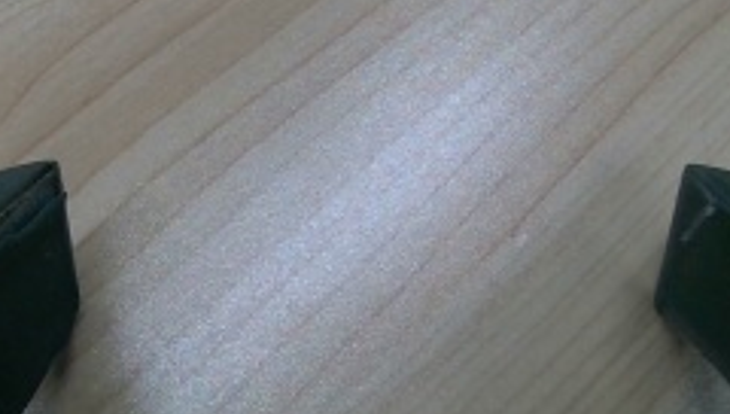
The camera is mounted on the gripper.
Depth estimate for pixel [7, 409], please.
7.2 cm.
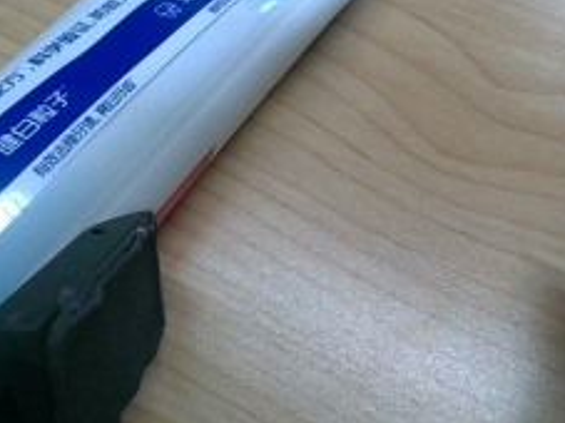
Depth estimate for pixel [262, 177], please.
12.0 cm.
